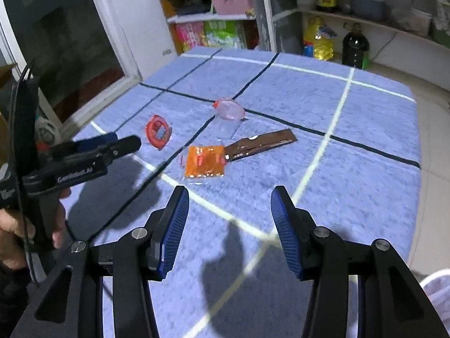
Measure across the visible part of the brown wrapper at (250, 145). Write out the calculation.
Physical size: about 9.4 cm
Edge pixels: (224, 153), (293, 133)
Size in pixels = sqrt((293 - 224)^2 + (153 - 133)^2) = 72 px
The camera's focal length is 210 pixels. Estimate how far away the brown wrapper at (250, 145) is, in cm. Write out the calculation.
Distance = focal length * physical size / size in pixels = 210 * 9.4 / 72 = 27.4 cm
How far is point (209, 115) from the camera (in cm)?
34.0
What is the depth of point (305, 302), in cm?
13.3
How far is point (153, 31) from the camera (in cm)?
118.1
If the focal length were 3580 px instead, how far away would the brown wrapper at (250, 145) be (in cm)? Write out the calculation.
Distance = focal length * physical size / size in pixels = 3580 * 9.4 / 72 = 467.4 cm
